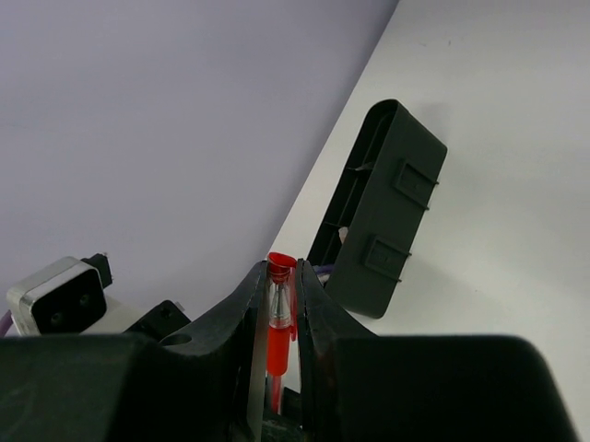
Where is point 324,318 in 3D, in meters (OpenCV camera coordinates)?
(0.007, 0.023, 0.088)

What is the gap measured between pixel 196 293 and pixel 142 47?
0.420 meters

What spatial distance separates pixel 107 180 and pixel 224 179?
0.606ft

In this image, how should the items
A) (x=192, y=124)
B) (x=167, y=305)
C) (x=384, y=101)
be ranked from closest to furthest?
1. (x=167, y=305)
2. (x=384, y=101)
3. (x=192, y=124)

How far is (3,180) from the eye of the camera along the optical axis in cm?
49.6

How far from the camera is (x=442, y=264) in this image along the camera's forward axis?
1.273ft

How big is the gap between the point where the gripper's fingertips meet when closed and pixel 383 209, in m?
0.267

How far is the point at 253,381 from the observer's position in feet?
0.276

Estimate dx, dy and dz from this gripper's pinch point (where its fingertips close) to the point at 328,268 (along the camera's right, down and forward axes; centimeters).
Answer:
(4.0, 3.0, 25.2)

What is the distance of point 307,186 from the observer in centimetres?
66.7

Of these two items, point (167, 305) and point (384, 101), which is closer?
point (167, 305)

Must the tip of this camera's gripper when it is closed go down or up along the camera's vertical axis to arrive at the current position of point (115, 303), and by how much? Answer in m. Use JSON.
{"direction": "down", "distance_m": 0.036}

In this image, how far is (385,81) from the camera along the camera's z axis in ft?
1.967

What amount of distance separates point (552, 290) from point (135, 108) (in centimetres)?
56.6

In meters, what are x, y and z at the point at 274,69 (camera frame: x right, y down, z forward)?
(-0.039, -0.264, 0.620)

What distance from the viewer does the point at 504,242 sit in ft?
1.130

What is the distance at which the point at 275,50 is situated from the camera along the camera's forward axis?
2.004ft

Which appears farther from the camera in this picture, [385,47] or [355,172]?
[385,47]

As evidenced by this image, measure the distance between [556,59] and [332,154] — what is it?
34.2cm

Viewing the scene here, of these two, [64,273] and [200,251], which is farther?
[200,251]

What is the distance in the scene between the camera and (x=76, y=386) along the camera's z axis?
0.031 metres

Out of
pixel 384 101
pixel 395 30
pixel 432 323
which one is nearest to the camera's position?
pixel 432 323

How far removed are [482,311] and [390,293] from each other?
10.8 centimetres

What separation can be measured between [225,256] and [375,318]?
348 millimetres

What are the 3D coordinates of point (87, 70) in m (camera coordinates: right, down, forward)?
(-0.294, -0.215, 0.505)

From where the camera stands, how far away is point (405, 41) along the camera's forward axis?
1.973 ft

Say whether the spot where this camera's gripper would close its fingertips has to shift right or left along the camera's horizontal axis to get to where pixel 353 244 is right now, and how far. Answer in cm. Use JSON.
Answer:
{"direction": "right", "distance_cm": 6.4}
